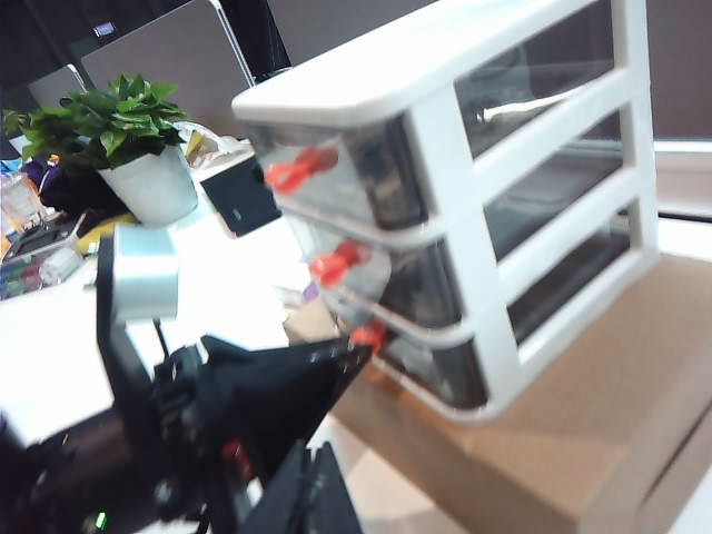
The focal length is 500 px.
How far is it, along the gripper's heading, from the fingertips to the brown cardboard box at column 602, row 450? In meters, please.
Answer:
roughly 0.077 m
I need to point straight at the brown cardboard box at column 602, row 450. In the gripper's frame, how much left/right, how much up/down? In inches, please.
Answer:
right: 4.1 in, then down: 3.5 in
